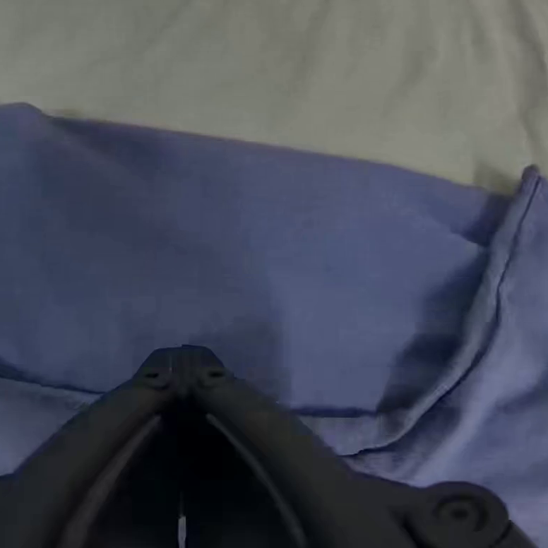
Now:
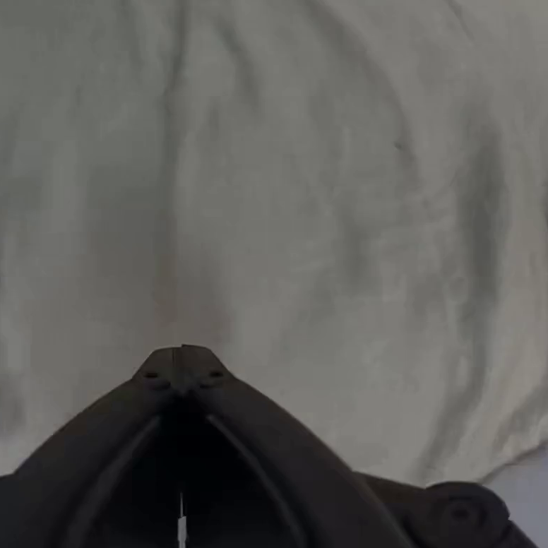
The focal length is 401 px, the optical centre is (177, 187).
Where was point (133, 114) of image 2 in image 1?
[501, 121]
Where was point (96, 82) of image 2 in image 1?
[441, 47]
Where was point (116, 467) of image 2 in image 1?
on the gripper
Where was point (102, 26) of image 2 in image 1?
out of view
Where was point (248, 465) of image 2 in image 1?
on the gripper
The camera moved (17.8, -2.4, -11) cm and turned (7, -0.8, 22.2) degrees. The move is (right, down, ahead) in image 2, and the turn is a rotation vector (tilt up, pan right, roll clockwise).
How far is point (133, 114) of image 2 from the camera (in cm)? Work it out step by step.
In image 1: (501, 121)
Lens distortion: too large to triangulate
Estimated depth ≈ 27.6 cm
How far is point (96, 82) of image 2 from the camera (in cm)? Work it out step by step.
In image 1: (441, 47)
Lens distortion: too large to triangulate
Estimated depth ≈ 30.4 cm
